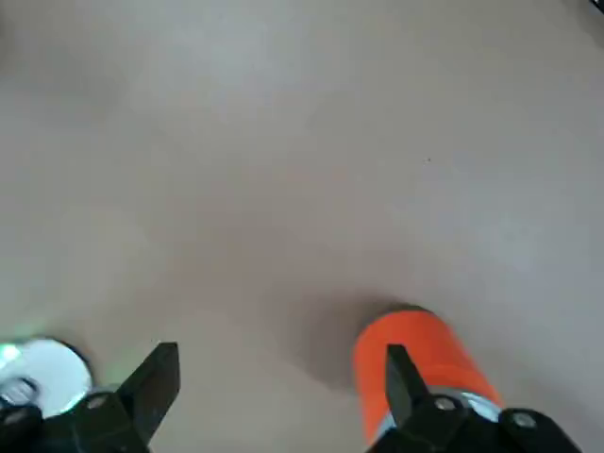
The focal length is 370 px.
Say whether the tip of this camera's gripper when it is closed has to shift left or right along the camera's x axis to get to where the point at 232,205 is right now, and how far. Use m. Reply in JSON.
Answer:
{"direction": "left", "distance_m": 0.113}

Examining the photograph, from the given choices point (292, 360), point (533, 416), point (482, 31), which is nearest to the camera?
point (533, 416)

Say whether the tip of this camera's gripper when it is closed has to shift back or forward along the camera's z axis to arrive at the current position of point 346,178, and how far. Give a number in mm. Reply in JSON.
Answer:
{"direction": "forward", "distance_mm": 455}

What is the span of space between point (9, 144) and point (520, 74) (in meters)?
0.844

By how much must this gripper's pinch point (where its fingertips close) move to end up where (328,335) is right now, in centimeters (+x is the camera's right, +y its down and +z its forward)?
(5.4, 13.9, 51.3)

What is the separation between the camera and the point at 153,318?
67.3cm

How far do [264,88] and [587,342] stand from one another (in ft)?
2.349

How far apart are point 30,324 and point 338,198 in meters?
0.620

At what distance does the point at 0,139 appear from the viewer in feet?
2.021

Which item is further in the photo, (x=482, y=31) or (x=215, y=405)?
(x=215, y=405)

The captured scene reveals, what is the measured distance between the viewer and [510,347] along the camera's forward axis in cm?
65.6

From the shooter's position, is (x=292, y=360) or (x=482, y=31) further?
(x=292, y=360)

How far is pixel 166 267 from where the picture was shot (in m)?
0.653

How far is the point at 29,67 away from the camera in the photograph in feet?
1.952

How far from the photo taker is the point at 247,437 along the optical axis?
2.357ft

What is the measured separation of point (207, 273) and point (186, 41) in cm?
38.5

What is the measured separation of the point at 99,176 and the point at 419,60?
56.1 cm

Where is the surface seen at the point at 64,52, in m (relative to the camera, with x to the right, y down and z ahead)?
(-0.388, -0.291, 0.589)

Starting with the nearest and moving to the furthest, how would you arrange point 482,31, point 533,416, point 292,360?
point 533,416 → point 482,31 → point 292,360

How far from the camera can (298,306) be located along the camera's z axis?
66.0cm

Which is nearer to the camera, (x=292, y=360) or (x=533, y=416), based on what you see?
(x=533, y=416)

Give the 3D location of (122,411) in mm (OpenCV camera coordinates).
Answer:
(-49, 48, 97)

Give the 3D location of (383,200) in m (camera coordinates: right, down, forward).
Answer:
(0.134, -0.052, 0.615)

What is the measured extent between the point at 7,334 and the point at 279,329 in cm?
51.7

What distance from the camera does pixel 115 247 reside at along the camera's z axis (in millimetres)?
649

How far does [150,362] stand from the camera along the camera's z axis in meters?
0.123

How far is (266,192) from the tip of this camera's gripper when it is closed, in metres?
0.483
